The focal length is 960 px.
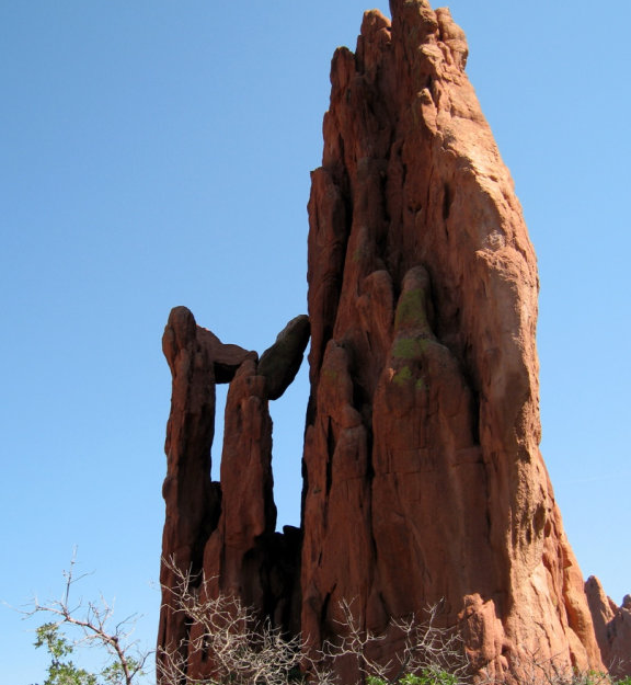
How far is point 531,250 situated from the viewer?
2423 cm

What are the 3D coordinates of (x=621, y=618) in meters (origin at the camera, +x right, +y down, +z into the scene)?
(16.66, 15.02, 52.50)

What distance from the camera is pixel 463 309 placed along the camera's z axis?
23864mm

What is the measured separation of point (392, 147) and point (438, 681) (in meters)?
17.2

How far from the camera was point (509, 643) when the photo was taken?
20.2 metres

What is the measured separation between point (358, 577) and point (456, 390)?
16.4ft

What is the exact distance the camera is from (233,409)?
28835 millimetres

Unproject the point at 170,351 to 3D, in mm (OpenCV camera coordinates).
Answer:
(-4798, 289, 31770)

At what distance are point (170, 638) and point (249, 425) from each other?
6655 mm

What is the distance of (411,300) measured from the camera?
24.6 m

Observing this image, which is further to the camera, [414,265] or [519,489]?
[414,265]

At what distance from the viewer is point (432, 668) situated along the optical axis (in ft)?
61.7

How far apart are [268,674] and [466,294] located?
10080mm

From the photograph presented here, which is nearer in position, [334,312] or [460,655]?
[460,655]

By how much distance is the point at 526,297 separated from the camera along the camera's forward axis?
22704 millimetres

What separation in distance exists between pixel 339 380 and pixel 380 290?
2823 mm

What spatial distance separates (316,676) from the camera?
22.7 meters

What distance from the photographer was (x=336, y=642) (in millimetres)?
23321

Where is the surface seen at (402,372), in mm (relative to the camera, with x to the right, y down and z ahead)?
(2089, 710, 23113)

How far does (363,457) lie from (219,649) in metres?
6.22
